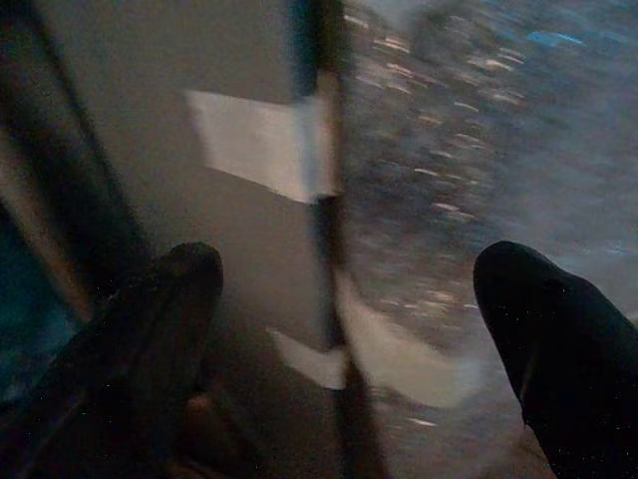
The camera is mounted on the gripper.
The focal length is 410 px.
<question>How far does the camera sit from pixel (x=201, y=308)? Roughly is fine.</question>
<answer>about 9 centimeters</answer>
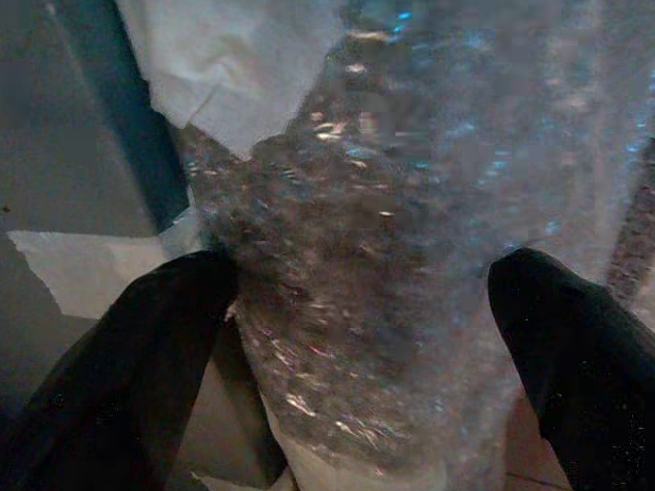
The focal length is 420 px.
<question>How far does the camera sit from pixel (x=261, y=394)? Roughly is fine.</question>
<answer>about 12 centimeters</answer>
